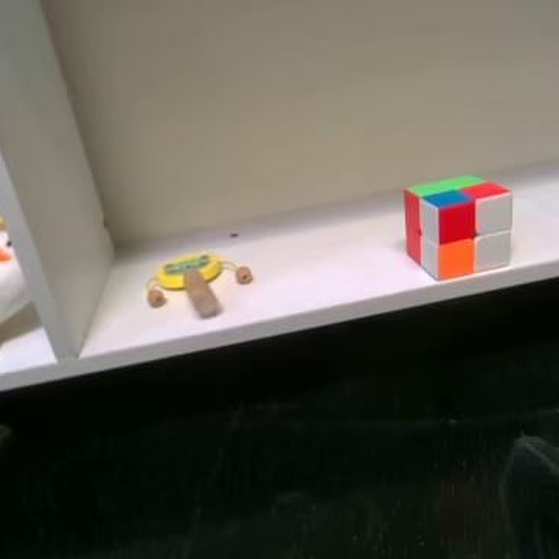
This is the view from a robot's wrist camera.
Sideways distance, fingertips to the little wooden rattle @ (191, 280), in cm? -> Something like 5.7 centimeters to the left.
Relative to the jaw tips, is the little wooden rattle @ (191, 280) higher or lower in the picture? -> The little wooden rattle @ (191, 280) is higher in the picture.
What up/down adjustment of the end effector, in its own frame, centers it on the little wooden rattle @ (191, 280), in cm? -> Go 9.9 centimeters down.
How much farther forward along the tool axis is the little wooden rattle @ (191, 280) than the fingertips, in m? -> 0.254 meters from the fingertips.
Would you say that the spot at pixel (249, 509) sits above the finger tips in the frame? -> No.
